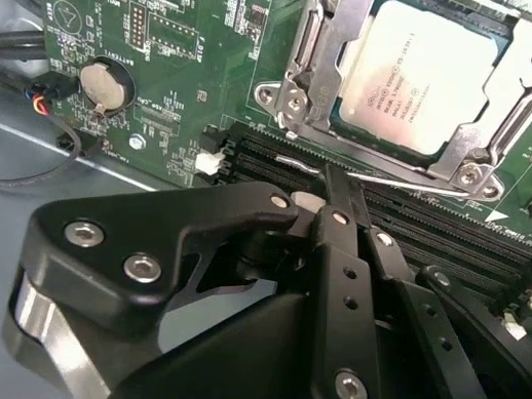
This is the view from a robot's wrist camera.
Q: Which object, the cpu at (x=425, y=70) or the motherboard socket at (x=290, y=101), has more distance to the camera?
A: the motherboard socket
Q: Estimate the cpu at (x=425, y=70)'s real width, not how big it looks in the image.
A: roughly 0.045 metres
